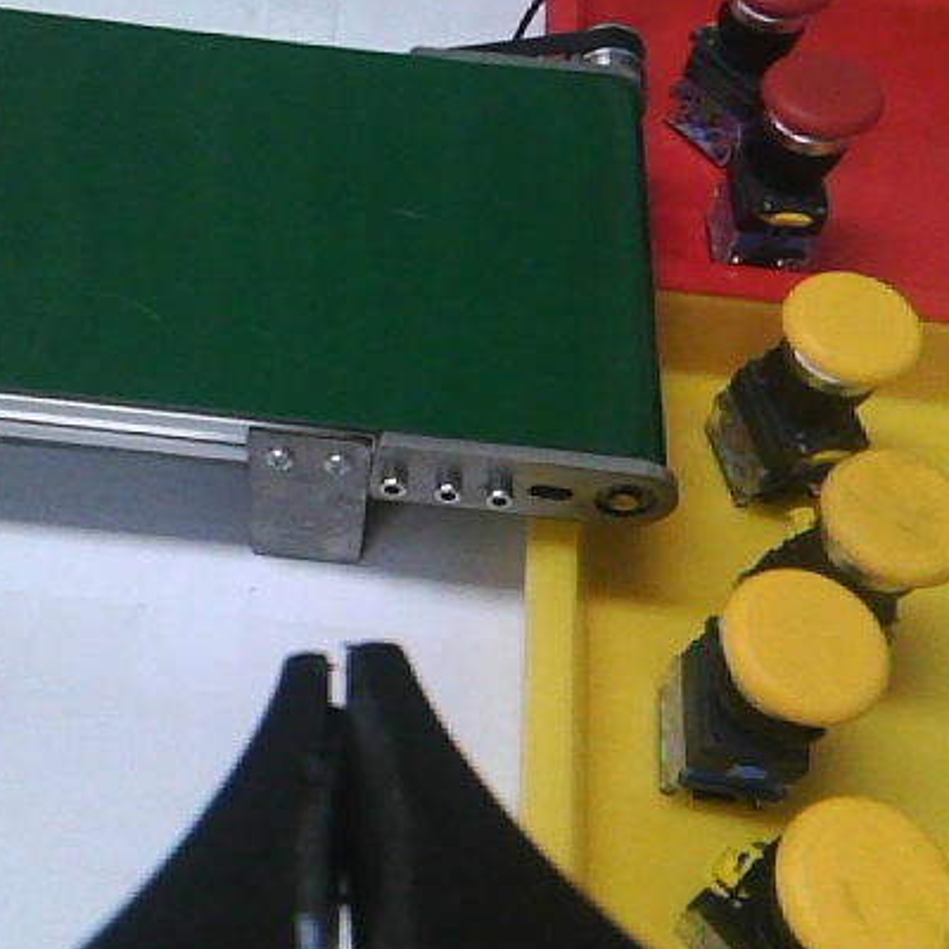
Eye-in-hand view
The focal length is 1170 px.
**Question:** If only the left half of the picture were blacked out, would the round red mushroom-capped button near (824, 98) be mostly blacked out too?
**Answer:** no

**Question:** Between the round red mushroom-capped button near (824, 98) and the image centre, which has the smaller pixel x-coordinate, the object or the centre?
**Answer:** the centre

